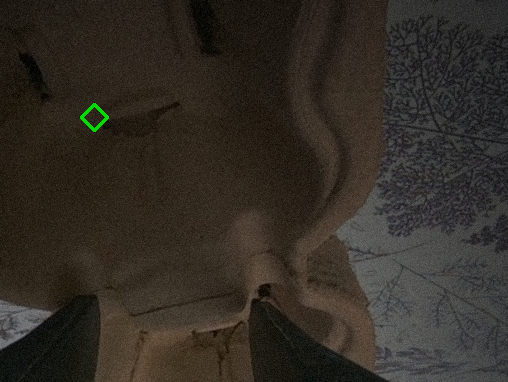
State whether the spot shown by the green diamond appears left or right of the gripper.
left
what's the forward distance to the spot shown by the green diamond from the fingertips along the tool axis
3.8cm
